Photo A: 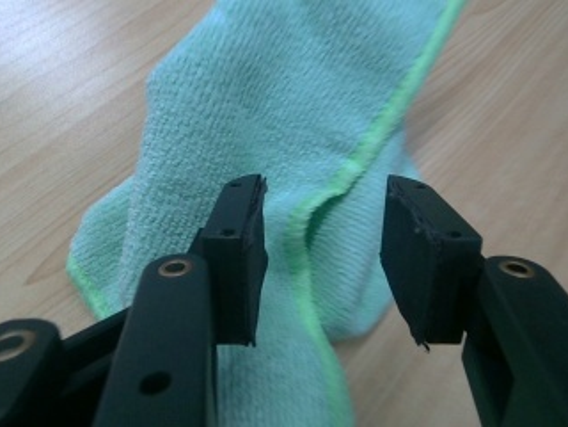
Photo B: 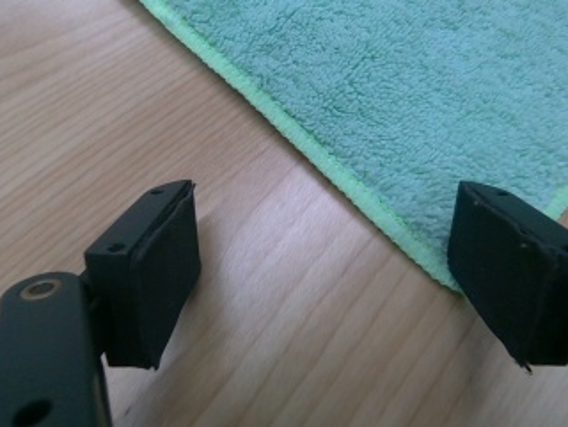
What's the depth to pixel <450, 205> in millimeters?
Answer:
110 millimeters
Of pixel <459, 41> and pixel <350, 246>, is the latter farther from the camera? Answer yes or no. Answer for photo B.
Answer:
no
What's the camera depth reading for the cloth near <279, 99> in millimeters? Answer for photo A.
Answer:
162 millimeters
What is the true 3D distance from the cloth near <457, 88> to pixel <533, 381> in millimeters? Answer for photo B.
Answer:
90 millimeters
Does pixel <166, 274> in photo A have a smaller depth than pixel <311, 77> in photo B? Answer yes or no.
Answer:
yes
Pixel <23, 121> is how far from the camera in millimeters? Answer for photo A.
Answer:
179 millimeters
